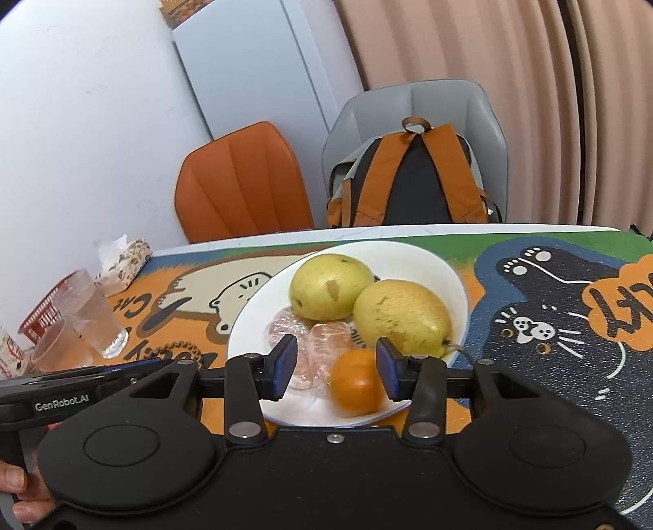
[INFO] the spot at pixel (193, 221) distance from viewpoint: 101 cm
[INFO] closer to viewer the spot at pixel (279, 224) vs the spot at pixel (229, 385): The spot at pixel (229, 385)
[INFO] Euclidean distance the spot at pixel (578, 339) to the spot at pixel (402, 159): 53 cm
